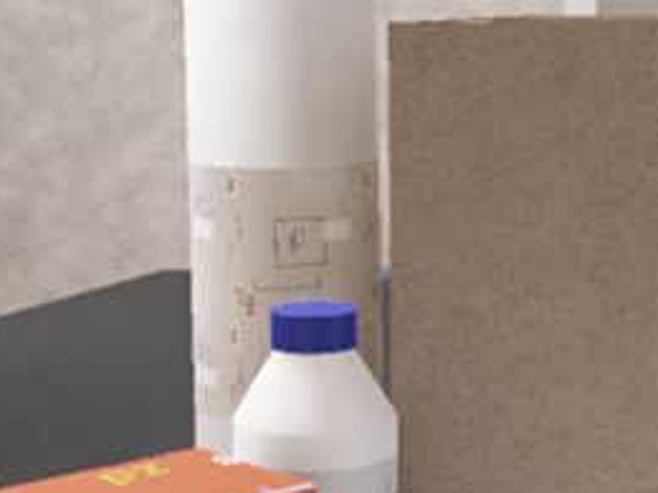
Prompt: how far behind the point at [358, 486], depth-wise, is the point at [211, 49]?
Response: Approx. 0.191 m.

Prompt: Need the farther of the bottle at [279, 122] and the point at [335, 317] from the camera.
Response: The bottle at [279, 122].

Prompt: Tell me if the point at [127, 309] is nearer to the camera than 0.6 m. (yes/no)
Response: No.

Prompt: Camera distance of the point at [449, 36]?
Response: Approx. 0.585 m.

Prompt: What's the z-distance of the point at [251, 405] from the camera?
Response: Approx. 0.584 m.

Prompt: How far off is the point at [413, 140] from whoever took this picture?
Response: Approx. 0.593 m.

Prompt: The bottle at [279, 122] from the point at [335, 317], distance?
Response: Approx. 0.197 m.

